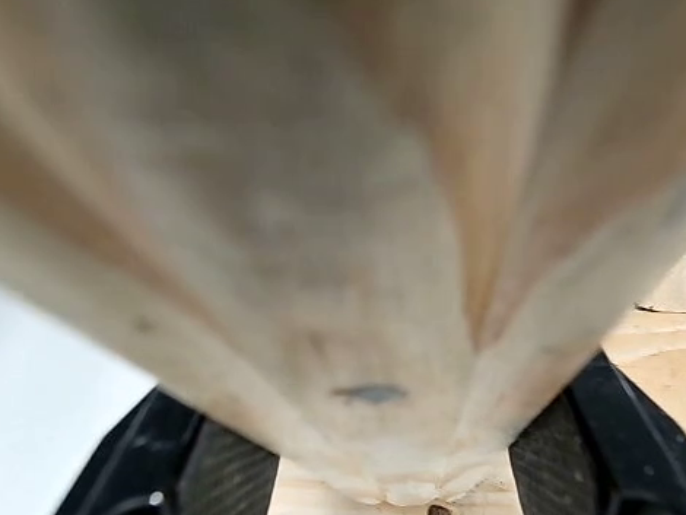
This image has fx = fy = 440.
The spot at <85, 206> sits 4cm from the camera.
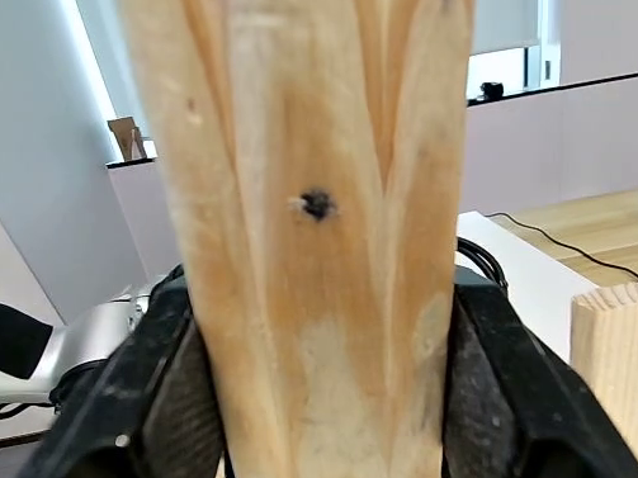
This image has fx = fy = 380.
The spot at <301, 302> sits 6cm from the camera.
